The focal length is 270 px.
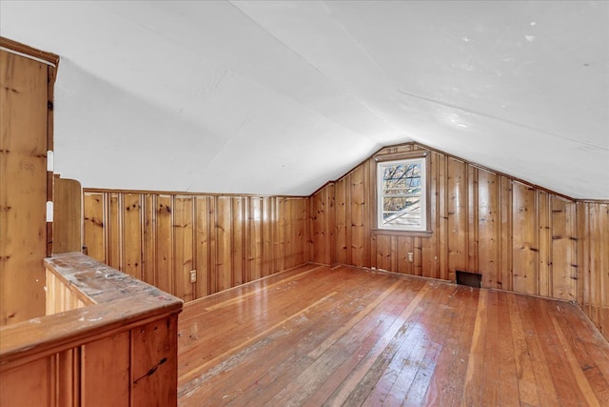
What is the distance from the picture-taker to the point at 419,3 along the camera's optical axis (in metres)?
0.70

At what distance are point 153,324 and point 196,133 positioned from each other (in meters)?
1.85

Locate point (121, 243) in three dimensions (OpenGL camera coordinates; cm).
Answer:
(-179, -39, -259)

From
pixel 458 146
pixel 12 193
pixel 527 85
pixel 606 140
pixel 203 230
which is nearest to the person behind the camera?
pixel 527 85

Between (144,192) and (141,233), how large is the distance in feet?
1.38

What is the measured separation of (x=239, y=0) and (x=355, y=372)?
2230 mm

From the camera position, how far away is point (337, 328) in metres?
2.47

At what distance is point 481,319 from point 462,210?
1.59m

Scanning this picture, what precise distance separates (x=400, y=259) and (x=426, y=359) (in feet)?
7.64

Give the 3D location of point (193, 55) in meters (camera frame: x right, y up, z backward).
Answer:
(-0.66, 0.87, -1.58)

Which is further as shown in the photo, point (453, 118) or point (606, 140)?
point (453, 118)

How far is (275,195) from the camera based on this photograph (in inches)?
168

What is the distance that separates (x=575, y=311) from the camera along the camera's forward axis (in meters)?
2.81

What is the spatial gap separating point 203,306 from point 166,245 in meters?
0.79

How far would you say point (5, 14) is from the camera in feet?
3.90

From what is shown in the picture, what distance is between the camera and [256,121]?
2.35m

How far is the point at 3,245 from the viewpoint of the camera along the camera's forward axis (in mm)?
1403

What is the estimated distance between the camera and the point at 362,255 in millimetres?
4590

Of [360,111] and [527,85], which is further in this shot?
[360,111]

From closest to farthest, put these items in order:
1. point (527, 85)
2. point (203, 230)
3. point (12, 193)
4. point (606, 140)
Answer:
point (527, 85)
point (606, 140)
point (12, 193)
point (203, 230)

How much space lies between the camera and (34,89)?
1502mm

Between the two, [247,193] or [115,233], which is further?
[247,193]

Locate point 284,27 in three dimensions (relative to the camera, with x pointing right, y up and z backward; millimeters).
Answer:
(-94, 805, -1217)
